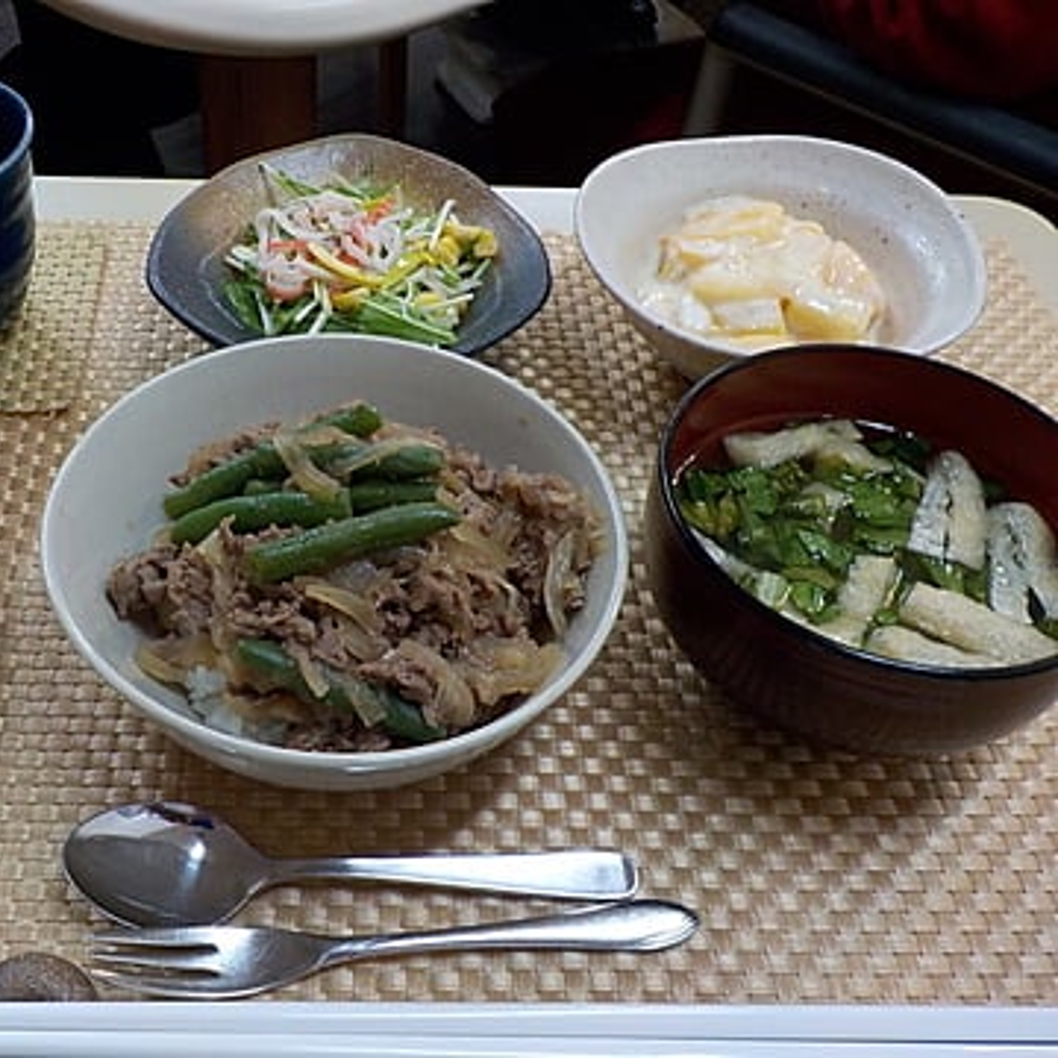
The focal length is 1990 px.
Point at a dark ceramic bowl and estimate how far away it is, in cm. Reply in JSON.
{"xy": [351, 160], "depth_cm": 73.6}
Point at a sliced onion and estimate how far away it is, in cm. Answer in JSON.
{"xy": [559, 580], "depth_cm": 54.7}
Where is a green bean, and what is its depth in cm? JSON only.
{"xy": [345, 539], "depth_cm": 53.5}
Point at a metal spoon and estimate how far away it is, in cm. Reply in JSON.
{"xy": [230, 868], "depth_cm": 50.6}
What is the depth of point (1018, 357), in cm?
68.0
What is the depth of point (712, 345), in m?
0.622
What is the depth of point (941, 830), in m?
0.530
